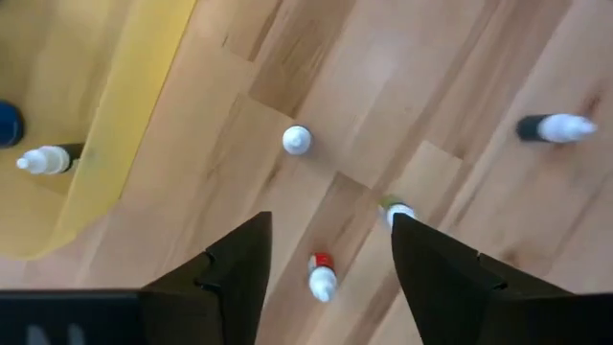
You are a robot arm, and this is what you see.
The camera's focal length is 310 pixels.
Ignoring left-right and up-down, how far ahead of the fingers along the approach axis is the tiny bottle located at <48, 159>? 80 mm
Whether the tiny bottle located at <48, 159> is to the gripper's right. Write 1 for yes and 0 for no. 0
